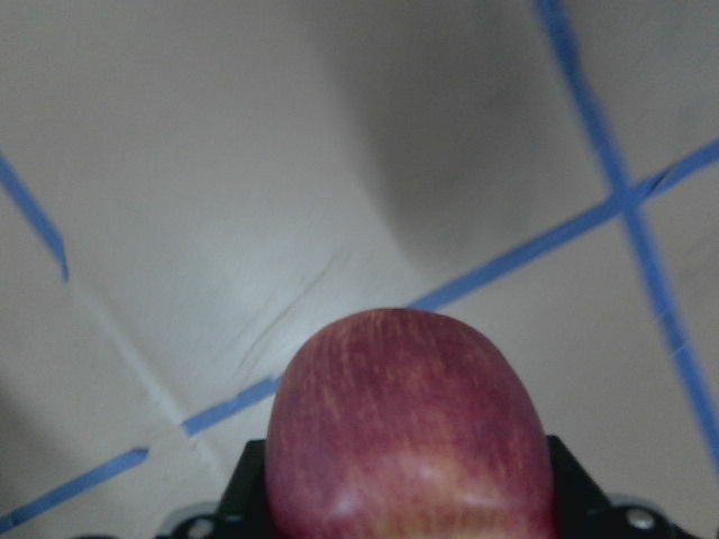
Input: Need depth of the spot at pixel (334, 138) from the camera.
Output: 23.4 cm
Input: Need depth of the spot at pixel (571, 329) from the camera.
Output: 26.1 cm
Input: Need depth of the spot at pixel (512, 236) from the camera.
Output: 24.7 cm
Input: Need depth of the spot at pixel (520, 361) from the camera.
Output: 26.8 cm
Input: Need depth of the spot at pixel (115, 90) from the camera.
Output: 23.0 cm
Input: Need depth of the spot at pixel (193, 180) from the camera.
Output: 24.2 cm
